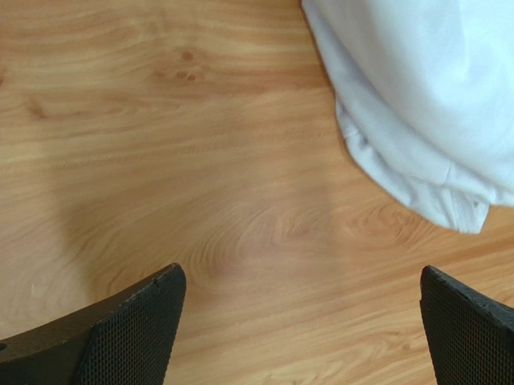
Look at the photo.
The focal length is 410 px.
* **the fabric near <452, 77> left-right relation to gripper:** Right
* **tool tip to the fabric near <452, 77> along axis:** 12 cm
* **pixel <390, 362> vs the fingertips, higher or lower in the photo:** Lower
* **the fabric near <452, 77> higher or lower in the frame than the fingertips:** Higher
